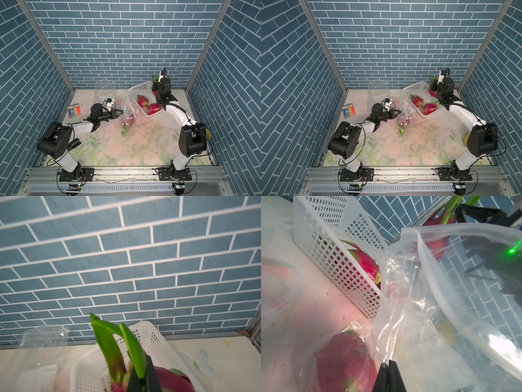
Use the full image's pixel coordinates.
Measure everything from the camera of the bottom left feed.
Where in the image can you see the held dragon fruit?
(172,380)

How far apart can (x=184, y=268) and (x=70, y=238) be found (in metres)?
0.299

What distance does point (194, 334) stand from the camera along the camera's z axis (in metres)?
0.428

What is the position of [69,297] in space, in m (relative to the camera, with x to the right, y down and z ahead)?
(-0.209, 0.012, 0.406)

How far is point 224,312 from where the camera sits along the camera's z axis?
34.5 cm

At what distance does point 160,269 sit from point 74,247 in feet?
0.762

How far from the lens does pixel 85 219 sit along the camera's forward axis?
0.266 metres

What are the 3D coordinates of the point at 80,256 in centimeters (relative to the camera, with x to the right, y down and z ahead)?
(-13.4, -9.4, 31.7)

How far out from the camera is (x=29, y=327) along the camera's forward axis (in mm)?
526

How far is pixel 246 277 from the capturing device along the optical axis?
0.266m

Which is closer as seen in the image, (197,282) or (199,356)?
(197,282)

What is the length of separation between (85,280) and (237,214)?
0.398 metres

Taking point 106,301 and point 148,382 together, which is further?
point 106,301

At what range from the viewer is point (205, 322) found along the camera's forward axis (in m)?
0.384

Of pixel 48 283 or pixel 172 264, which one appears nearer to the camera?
pixel 172 264

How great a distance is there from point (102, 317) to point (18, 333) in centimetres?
43.4

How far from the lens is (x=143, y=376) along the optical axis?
0.225 feet

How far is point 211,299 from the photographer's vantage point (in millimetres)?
319
